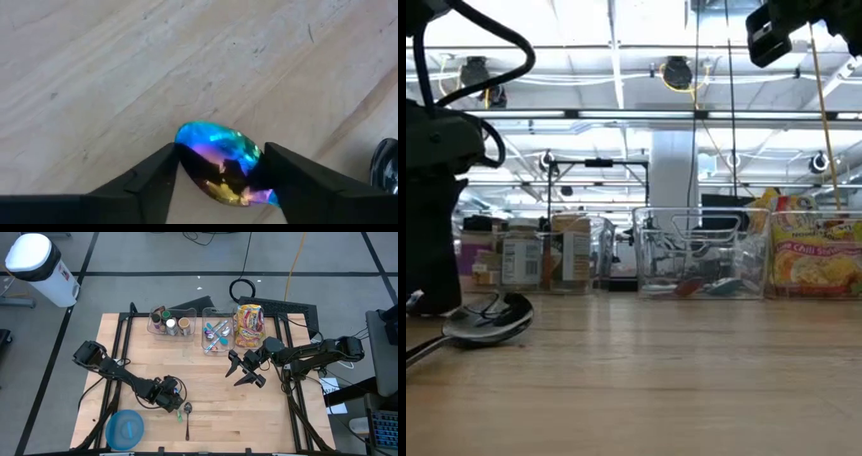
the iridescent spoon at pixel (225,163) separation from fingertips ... 1in
